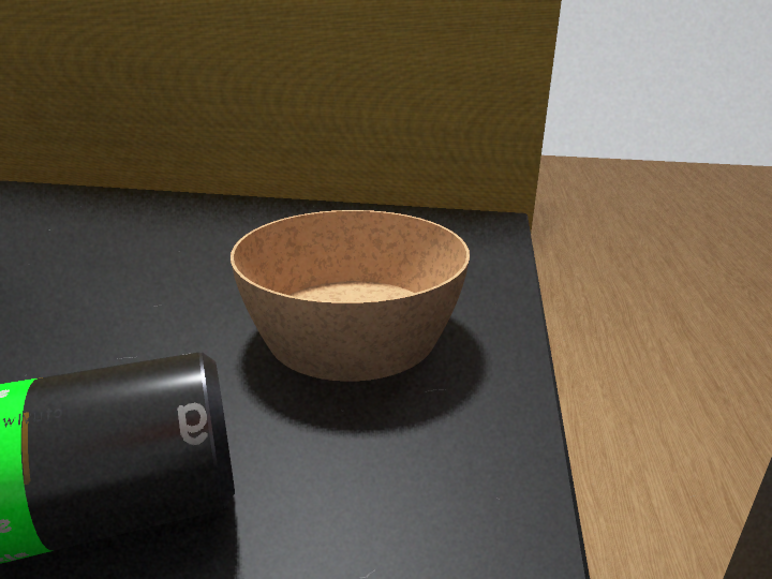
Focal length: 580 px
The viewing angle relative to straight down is 64 deg.
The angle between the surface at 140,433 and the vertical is 45 deg.
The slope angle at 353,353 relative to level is 72 deg.
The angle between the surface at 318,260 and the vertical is 18 deg.
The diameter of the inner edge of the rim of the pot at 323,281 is 11.3 centimetres.
